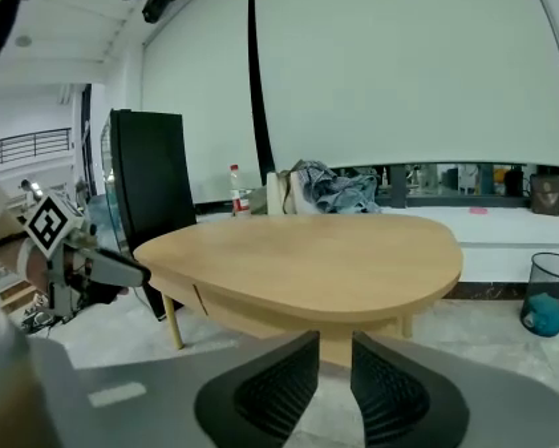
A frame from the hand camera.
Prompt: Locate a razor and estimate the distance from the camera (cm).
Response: This image doesn't seem to have a razor in it.

Prompt: What depth would a depth sensor at the camera report for the spot at (x=276, y=148)?
Response: 127.1 cm.

Prompt: If you stretched a string from the spot at (x=481, y=136) straight to the spot at (x=163, y=242), how long would it be?
Response: 134.9 cm.

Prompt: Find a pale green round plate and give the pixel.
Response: I can't find the pale green round plate in this picture.

